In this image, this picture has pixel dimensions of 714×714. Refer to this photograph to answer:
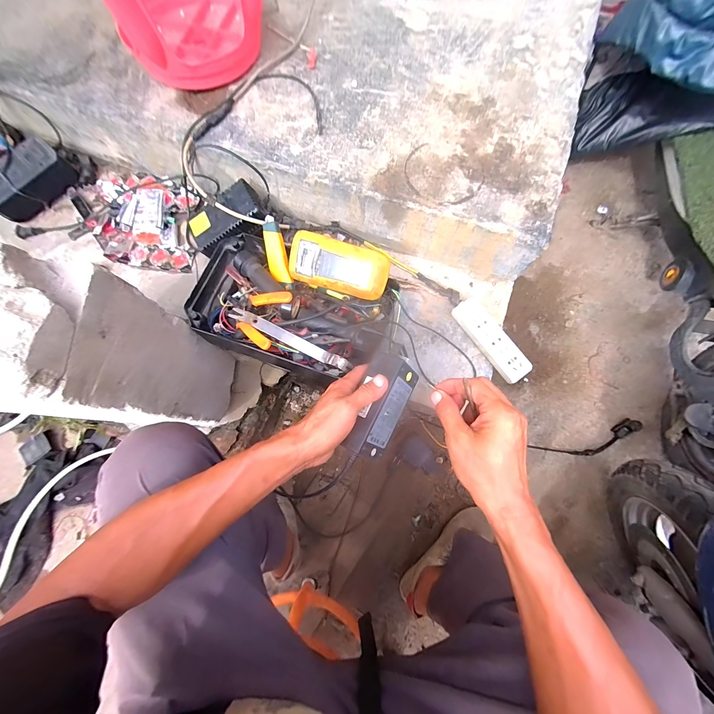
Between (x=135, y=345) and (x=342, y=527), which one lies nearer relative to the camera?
(x=135, y=345)

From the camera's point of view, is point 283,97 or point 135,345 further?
point 283,97

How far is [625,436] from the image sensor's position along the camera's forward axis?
2.575 feet

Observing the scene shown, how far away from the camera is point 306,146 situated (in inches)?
23.06

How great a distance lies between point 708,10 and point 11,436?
5.967 feet

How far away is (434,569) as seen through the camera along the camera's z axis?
2.124ft

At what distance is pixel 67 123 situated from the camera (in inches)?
25.73

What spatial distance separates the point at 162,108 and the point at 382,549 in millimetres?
1080

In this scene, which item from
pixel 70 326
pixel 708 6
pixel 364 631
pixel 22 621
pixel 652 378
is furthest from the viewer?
pixel 652 378

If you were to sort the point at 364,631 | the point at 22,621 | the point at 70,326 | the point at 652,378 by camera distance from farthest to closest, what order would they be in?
the point at 652,378
the point at 364,631
the point at 70,326
the point at 22,621

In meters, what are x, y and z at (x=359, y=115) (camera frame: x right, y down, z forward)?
(0.005, -0.487, 0.611)

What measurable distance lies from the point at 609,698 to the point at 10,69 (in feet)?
4.31

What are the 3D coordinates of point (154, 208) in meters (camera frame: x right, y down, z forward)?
(-0.449, -0.328, 0.670)

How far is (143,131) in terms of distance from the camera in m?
0.61

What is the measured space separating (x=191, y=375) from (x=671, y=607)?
2.970 feet

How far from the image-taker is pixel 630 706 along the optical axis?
22.0cm

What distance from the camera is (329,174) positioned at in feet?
1.85

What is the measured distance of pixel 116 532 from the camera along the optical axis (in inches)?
11.23

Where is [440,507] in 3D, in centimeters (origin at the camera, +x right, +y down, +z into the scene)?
(20.7, 37.4, 75.2)

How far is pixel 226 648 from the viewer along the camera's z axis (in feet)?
1.21

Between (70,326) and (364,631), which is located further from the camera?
(364,631)

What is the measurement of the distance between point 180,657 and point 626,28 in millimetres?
1322

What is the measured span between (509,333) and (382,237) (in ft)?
1.62
